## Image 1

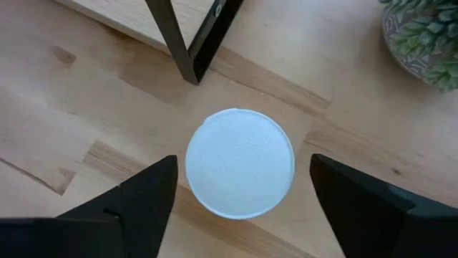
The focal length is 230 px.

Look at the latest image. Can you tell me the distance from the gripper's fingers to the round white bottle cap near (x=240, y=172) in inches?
0.6

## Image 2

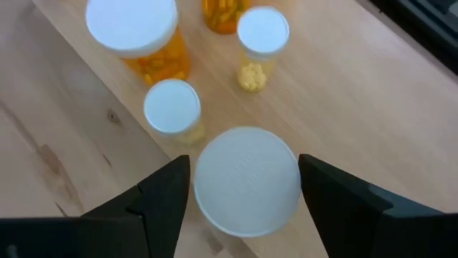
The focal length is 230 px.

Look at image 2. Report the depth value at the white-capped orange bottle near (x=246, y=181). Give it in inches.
3.6

